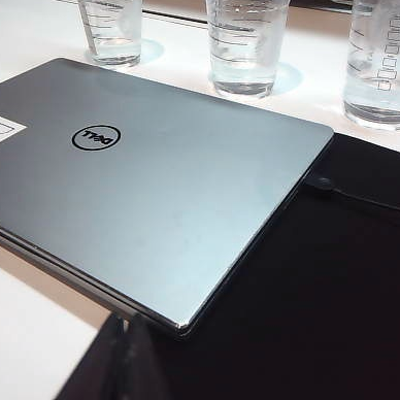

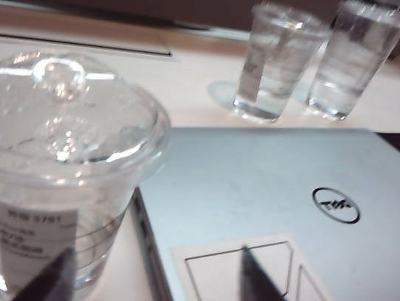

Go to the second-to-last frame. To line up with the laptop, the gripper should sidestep left.
